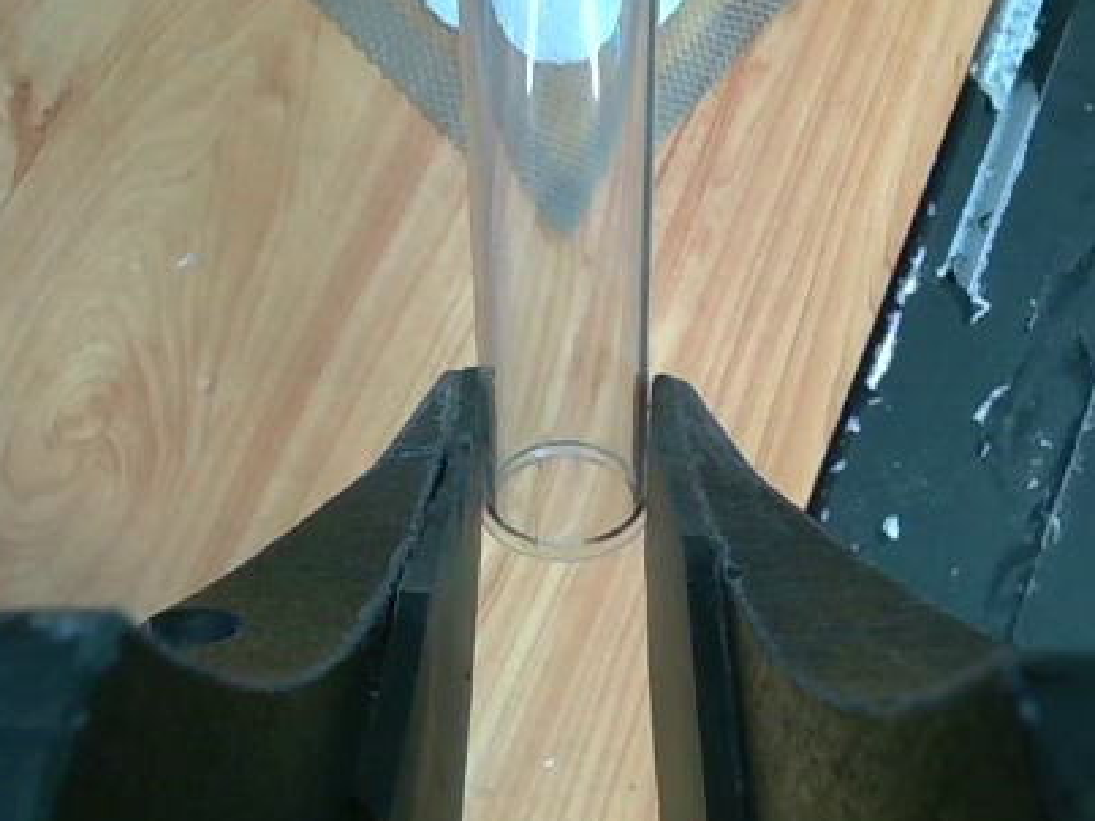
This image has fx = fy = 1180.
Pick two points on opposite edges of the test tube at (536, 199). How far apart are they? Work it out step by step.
Actual size ≈ 2.0 cm
Endpoints: (474, 199), (648, 199)
Apparent size = 648 - 474 = 174 px
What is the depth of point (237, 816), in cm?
4.7
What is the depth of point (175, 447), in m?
0.255
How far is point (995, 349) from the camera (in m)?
0.310
